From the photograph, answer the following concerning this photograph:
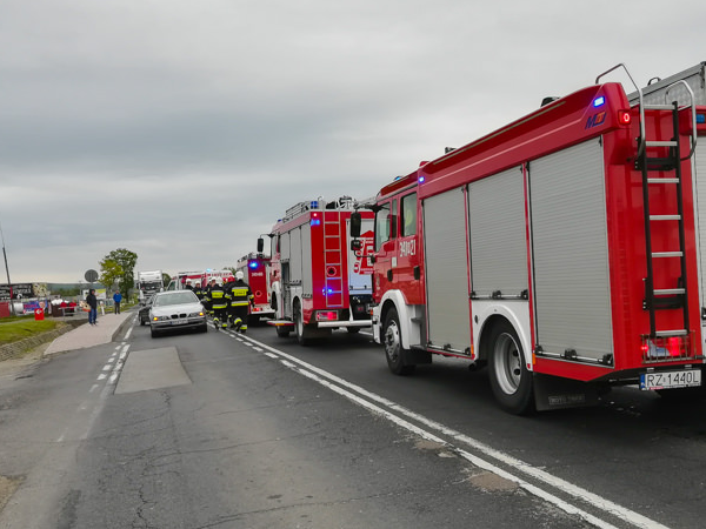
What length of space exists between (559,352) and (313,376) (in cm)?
622

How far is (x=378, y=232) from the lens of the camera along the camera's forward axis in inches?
489

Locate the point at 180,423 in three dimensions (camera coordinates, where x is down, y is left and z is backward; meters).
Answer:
(1.95, 2.10, -8.99)

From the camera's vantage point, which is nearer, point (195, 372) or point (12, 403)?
point (12, 403)

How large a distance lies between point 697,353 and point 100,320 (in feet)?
135

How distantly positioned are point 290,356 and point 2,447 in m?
7.80

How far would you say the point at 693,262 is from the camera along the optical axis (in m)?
6.02

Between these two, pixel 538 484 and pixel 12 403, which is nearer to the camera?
pixel 538 484

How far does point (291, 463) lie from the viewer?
21.6 ft

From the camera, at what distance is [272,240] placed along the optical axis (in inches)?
840

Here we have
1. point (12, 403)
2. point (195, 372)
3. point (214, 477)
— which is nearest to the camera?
point (214, 477)

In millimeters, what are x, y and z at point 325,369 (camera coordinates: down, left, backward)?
(1906, 496, -13215)

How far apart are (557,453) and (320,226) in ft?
35.8

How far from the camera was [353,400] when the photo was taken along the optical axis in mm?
9670

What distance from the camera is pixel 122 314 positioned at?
5457 cm

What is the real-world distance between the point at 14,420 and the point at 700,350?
29.3 feet

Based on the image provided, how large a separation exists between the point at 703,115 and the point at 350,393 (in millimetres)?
6044

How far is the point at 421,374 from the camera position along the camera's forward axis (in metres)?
11.9

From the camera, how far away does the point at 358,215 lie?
1222 cm

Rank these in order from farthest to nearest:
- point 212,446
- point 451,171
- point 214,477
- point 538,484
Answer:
point 451,171 → point 212,446 → point 214,477 → point 538,484

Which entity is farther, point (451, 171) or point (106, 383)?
point (106, 383)

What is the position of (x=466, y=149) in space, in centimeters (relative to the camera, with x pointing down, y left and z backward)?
(-138, -137, -868)

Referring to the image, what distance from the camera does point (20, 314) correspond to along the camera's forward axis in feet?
218
